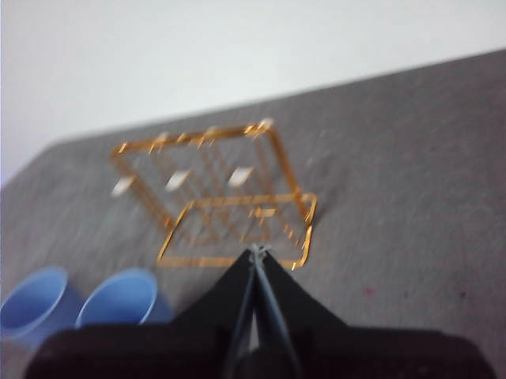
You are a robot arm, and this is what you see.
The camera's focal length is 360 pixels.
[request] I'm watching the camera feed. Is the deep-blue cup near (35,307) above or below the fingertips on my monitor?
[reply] The deep-blue cup near (35,307) appears below the fingertips in the image.
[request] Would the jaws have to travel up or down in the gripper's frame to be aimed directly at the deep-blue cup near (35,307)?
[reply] Move the gripper down.
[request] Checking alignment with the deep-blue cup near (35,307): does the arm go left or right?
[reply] Easy: left.
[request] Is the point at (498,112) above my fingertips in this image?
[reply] Yes.
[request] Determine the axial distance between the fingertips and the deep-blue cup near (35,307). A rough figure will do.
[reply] 9 in from the fingertips.
